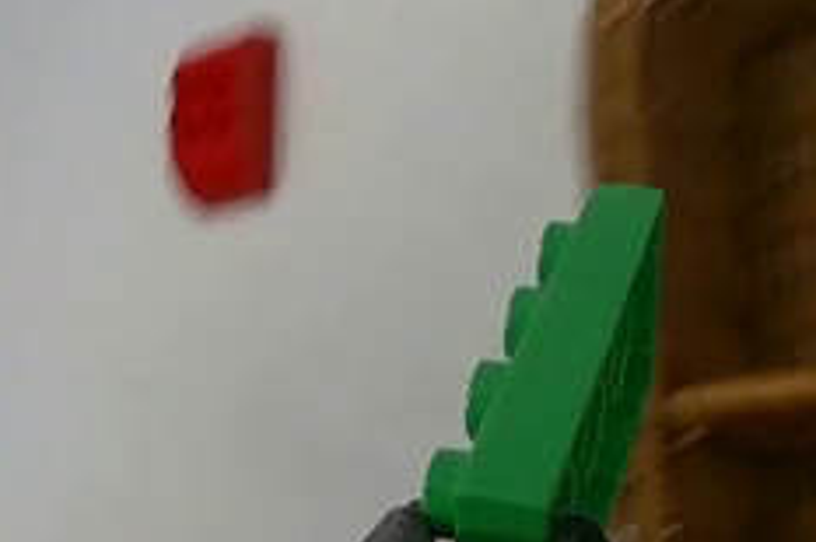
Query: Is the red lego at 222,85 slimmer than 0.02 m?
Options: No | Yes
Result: No
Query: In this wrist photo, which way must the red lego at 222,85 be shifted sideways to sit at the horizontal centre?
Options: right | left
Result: right
